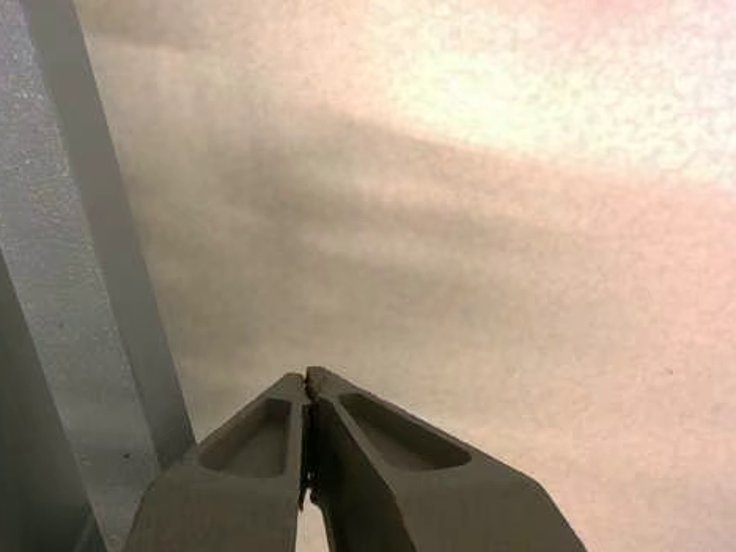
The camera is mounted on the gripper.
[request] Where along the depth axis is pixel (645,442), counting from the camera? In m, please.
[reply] 0.221m.
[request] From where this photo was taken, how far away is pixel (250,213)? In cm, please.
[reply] 18.8cm.
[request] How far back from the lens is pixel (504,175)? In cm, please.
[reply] 18.9cm.
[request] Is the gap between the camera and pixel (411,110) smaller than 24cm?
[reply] Yes.
